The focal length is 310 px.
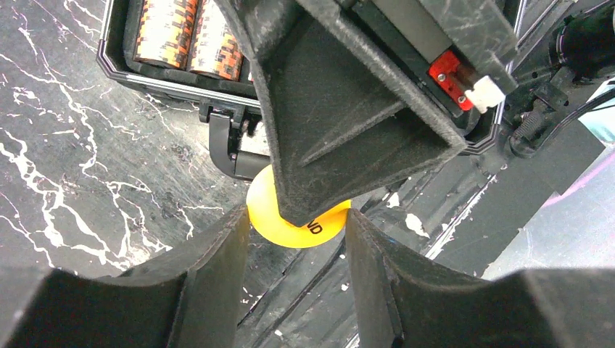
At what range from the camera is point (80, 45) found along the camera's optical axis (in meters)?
0.283

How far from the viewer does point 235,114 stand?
0.246m

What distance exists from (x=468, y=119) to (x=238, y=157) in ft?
0.646

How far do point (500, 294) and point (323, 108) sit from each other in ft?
0.243

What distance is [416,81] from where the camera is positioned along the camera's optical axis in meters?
0.088

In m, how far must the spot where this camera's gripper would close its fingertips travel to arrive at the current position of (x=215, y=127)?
0.138

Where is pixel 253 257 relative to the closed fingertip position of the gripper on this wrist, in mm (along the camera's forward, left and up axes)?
(146, 43, -58)

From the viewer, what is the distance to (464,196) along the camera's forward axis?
30.1 cm

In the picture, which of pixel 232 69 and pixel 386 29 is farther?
pixel 232 69

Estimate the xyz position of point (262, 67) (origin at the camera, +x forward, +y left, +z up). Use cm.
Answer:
(8.6, 1.1, 3.0)

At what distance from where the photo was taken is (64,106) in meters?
0.284

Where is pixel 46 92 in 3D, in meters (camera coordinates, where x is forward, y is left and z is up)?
(0.283, 0.234, 0.077)

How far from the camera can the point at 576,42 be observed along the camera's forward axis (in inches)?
10.63

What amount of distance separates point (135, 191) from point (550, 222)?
1.308 feet

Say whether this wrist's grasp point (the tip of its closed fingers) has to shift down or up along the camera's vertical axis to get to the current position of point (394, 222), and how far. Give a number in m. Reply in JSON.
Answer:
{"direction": "down", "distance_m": 0.026}

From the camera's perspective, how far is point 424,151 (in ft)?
0.317

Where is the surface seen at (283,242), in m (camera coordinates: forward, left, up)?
(0.152, 0.009, -0.032)

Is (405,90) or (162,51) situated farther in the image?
(162,51)

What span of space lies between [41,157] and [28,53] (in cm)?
9.5

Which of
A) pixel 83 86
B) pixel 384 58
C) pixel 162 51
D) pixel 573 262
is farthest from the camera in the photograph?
pixel 573 262

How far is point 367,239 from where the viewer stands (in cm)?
10.0

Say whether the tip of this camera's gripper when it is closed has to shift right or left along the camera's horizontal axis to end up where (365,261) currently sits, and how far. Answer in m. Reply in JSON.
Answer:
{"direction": "right", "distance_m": 0.022}

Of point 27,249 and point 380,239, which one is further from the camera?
point 27,249

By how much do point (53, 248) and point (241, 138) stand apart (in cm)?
20.4

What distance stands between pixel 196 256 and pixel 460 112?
0.286 feet

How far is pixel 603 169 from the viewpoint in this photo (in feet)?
0.994

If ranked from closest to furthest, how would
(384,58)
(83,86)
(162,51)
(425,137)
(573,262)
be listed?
1. (384,58)
2. (425,137)
3. (162,51)
4. (83,86)
5. (573,262)
